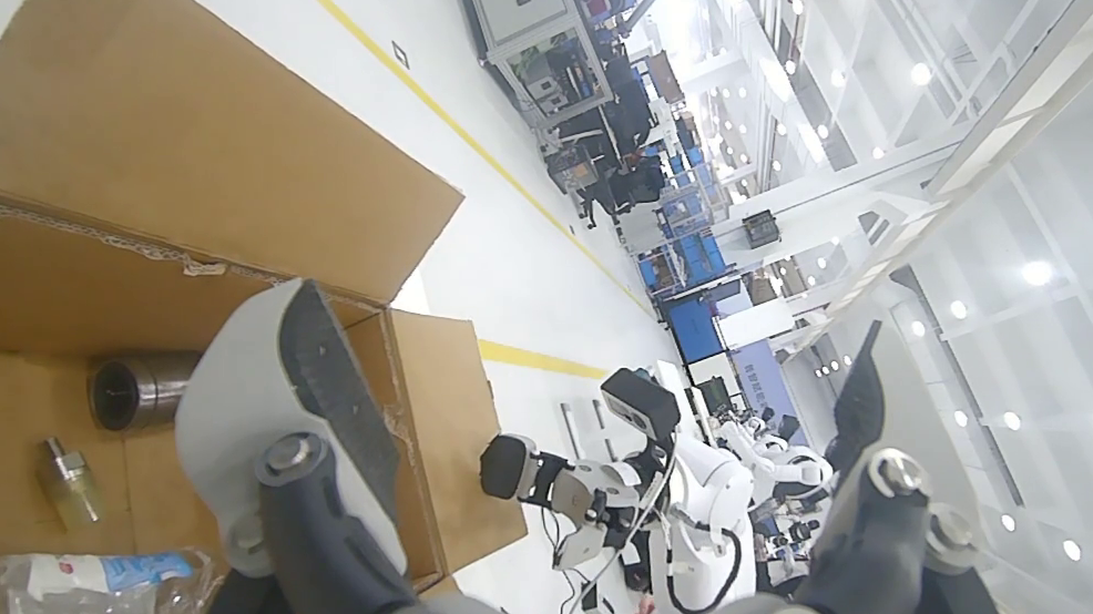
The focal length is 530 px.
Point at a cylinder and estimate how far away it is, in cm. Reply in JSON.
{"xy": [140, 390], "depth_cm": 34.6}
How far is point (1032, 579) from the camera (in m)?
7.332
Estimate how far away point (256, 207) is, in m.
0.303
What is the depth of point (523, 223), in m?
3.742
